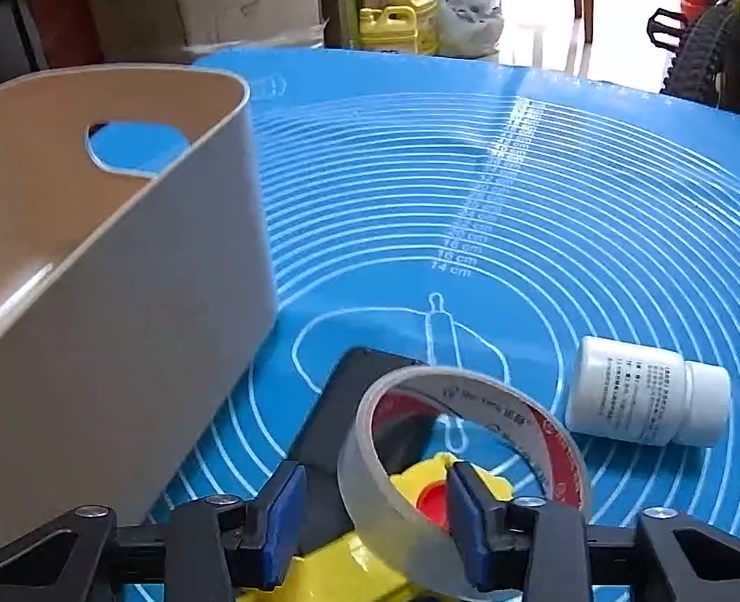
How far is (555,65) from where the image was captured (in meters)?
1.689

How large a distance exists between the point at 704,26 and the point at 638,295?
453mm

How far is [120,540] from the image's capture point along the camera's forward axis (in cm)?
8.3

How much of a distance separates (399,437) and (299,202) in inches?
7.59

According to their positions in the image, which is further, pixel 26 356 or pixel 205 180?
pixel 205 180

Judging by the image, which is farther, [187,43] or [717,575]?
[187,43]

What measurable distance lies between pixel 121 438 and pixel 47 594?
5.22 inches

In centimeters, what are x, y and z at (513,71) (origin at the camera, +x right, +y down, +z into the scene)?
(12.6, -20.6, 49.4)

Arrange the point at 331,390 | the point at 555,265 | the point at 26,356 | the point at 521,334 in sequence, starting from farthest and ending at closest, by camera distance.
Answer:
the point at 555,265 → the point at 521,334 → the point at 331,390 → the point at 26,356

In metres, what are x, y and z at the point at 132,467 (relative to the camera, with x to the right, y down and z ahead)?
(-0.085, 0.058, 0.195)

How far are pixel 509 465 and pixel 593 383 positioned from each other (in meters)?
0.047

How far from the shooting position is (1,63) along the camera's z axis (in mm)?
975

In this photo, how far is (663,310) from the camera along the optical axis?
10.83 inches

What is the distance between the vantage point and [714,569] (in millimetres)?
71

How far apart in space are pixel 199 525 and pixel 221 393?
6.36 inches

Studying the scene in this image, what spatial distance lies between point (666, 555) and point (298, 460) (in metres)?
0.168

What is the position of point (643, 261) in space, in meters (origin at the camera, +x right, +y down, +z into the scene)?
(0.149, -0.023, 0.302)

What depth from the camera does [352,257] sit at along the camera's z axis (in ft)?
1.065

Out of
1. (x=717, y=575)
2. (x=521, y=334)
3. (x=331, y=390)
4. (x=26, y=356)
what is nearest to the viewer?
(x=717, y=575)

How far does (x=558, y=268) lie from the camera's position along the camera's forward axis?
0.304m

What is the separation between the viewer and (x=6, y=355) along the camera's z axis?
5.11 inches

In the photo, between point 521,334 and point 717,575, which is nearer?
point 717,575

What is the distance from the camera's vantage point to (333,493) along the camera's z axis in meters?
0.209
